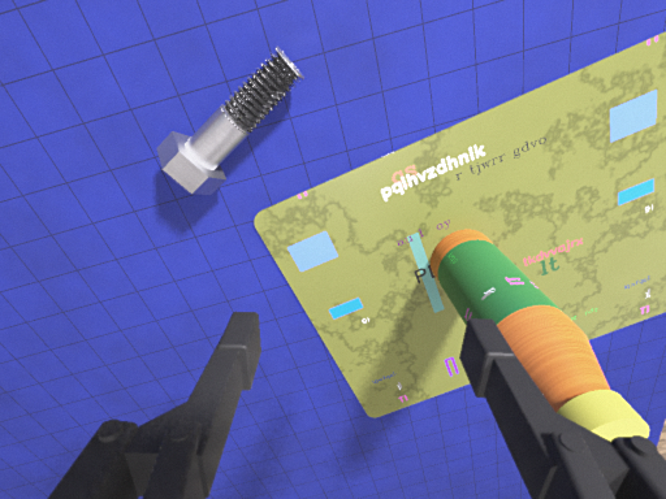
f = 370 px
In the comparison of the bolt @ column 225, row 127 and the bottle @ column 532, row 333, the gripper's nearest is the bottle.
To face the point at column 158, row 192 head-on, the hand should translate 11.6 centimeters to the left and 1.5 centimeters up.
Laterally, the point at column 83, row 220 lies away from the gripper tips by 16.2 centimeters to the left.
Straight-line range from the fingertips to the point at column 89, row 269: 20.6 centimeters.
